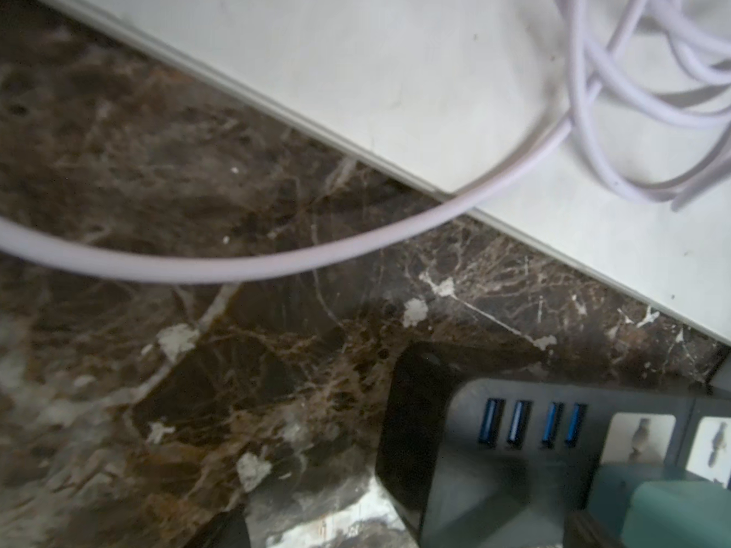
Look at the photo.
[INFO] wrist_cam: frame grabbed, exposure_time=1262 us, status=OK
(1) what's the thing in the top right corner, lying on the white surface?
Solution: It's a loosely coiled pale cable.
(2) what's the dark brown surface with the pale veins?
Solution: a marble-look surface
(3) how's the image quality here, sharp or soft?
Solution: It's a bit soft and blurry, with fine detail smeared.
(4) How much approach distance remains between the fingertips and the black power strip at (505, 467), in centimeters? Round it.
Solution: 1 centimeter
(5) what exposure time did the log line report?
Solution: 1262 us
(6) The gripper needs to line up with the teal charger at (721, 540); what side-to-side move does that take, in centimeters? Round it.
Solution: right 8 centimeters
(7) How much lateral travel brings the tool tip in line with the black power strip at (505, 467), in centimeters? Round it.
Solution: right 3 centimeters
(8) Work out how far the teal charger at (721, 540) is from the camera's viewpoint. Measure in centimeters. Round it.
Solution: 9 centimeters
